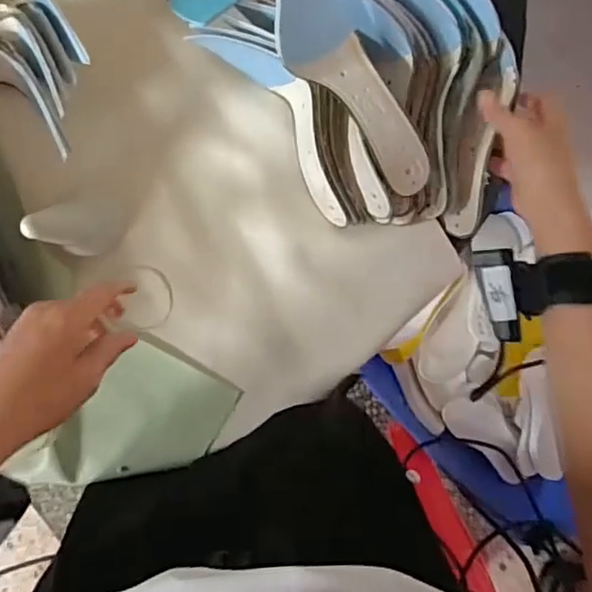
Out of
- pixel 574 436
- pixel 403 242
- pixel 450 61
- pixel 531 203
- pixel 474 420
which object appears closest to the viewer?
pixel 574 436

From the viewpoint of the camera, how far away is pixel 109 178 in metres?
0.543

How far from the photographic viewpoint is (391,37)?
47.6 cm

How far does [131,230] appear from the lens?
1.829 feet

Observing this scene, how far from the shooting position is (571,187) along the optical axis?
428 millimetres

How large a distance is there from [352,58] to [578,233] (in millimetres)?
223

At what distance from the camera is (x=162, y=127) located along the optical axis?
1.799 feet

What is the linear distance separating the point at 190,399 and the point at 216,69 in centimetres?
32.9

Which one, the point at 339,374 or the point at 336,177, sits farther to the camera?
the point at 339,374

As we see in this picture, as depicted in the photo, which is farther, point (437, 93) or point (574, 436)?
point (437, 93)

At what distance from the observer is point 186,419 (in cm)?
58.6

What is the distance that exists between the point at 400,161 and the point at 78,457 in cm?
42.2

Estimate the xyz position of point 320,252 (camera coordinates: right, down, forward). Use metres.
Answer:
(0.023, -0.048, 0.566)

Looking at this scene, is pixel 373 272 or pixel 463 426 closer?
pixel 373 272

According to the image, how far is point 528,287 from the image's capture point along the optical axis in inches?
17.48

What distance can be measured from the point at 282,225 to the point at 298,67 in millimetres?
168

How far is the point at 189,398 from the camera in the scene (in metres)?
0.583

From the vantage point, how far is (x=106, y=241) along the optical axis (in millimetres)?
550

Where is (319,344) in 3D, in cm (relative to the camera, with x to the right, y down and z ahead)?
(2.0, 4.0, 57.5)

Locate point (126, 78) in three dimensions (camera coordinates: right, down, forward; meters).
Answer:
(-0.170, -0.219, 0.538)

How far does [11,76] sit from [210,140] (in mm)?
198

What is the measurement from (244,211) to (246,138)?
7.3 centimetres

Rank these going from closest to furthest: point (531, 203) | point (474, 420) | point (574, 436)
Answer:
point (574, 436) < point (531, 203) < point (474, 420)
